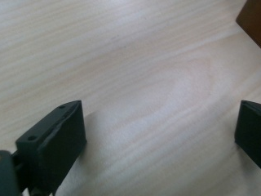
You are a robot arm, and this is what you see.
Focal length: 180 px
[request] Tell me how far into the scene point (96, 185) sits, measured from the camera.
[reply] That's 9.4 cm.
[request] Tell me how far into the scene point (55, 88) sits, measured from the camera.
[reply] That's 11.9 cm.
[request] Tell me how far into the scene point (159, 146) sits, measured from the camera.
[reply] That's 10.0 cm.
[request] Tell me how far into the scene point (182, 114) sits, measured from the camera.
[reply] That's 10.6 cm.
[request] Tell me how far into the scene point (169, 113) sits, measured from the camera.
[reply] That's 10.7 cm.
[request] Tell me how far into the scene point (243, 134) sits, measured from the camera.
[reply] That's 8.0 cm.
